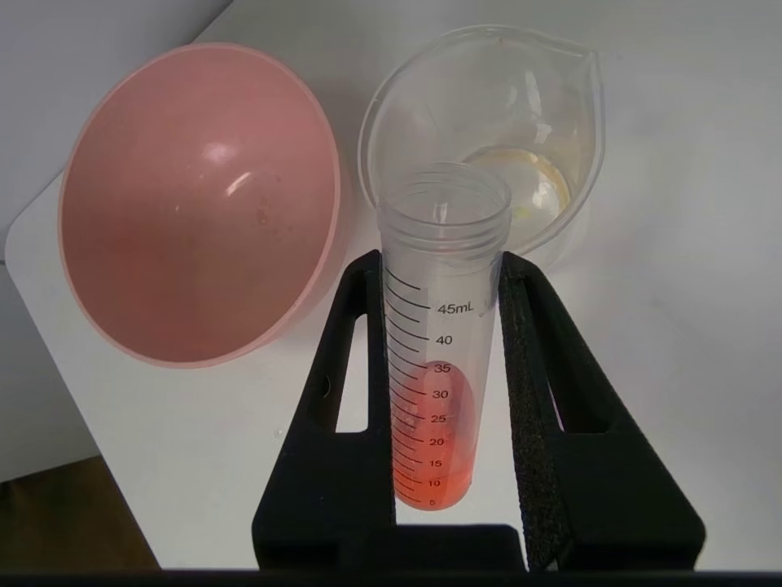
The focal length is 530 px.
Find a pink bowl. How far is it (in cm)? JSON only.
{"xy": [208, 190], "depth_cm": 30.8}
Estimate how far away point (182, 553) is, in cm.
31.5
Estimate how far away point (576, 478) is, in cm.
7.1
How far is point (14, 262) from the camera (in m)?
0.369
